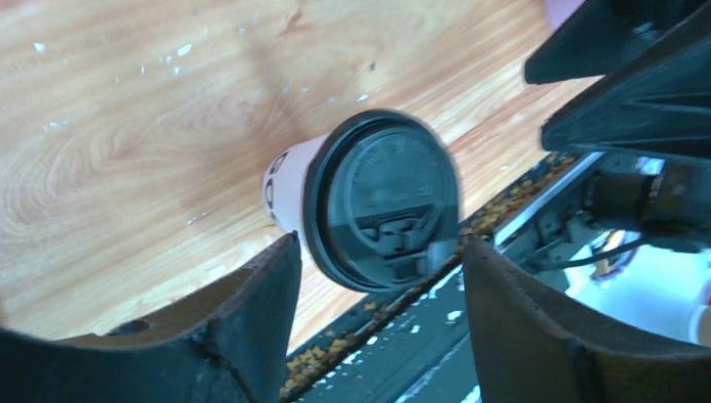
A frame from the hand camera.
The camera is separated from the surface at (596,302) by 50.5 centimetres.
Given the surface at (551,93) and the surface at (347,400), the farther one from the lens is the surface at (551,93).
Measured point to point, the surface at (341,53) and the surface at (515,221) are 23.9 centimetres apart.
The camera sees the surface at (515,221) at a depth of 43.1 centimetres.
